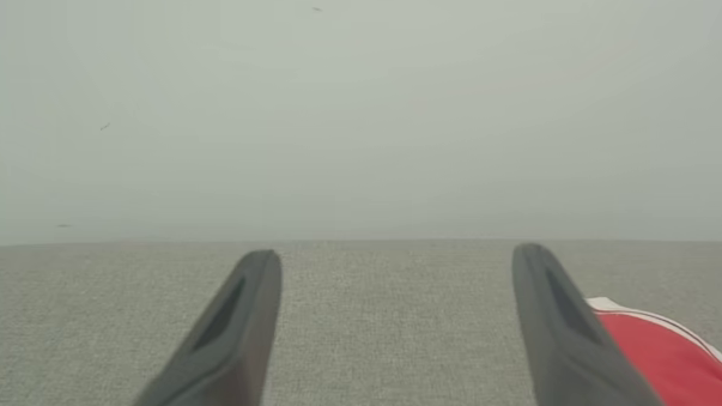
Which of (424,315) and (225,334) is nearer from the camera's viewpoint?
(225,334)

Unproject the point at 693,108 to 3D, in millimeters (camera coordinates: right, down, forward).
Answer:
(351, -101, 590)

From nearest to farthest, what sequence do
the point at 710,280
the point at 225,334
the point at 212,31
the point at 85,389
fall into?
the point at 225,334 → the point at 85,389 → the point at 710,280 → the point at 212,31

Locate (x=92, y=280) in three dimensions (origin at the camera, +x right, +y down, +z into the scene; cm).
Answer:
(-18.4, 5.4, 42.2)

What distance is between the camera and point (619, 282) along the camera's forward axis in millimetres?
408

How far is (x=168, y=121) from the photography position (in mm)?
594

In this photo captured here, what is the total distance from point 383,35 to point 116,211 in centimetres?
32.9

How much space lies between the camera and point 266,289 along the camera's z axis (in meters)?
0.10

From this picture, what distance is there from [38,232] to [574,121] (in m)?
0.57

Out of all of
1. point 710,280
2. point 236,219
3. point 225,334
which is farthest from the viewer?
point 236,219

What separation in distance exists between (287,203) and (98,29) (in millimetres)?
234

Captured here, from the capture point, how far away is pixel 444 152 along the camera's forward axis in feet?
1.99

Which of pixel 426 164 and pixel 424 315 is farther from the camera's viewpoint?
pixel 426 164

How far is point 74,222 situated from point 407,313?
1.396 feet

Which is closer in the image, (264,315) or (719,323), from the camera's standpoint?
(264,315)

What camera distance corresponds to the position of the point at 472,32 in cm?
55.7

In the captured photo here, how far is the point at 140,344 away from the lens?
348mm

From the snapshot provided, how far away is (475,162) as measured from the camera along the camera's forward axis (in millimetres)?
610

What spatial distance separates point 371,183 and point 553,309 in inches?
21.15

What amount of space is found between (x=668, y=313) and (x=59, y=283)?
41.4 cm

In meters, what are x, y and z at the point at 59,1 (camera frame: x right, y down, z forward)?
(-0.265, -0.177, 0.547)

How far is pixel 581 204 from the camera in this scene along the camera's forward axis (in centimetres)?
63.3

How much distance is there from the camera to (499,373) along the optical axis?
319mm
